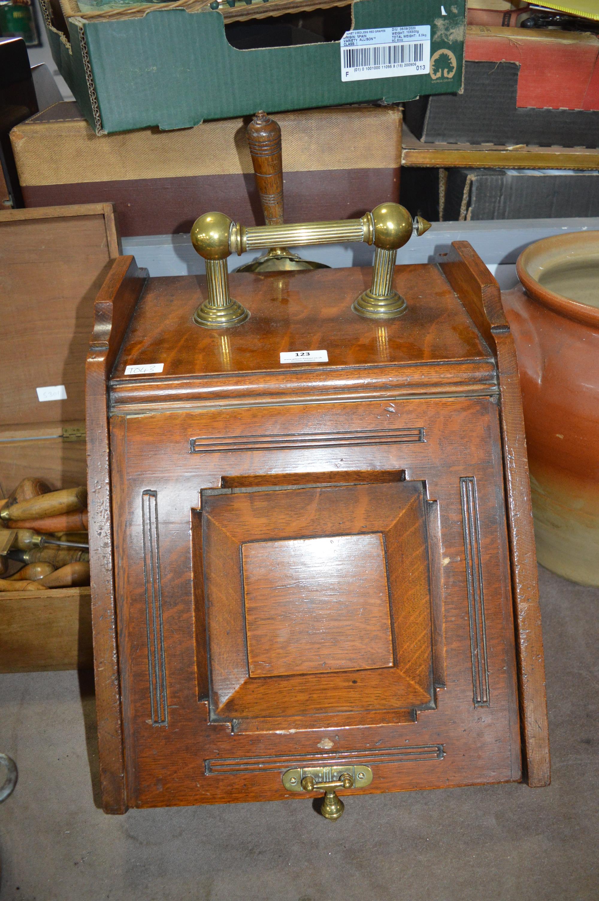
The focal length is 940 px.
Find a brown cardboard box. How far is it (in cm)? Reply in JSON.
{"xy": [211, 166], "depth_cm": 98.6}
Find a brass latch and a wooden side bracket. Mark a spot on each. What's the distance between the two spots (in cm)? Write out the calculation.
Brass latch: pixel (328, 784), depth ≈ 73.7 cm
Wooden side bracket: pixel (99, 514), depth ≈ 73.5 cm
Difference in the image plane ≈ 27.6 cm
Depth difference = 73.7 - 73.5 = 0.2 cm
Total distance = √(difference in the image plane² + depth difference²) = √(27.6² + 0.2²) = 27.6 cm
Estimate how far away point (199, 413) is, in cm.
74.9
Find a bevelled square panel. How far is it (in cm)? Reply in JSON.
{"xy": [317, 599], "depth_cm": 74.8}
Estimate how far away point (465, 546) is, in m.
0.750
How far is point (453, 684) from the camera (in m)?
0.743
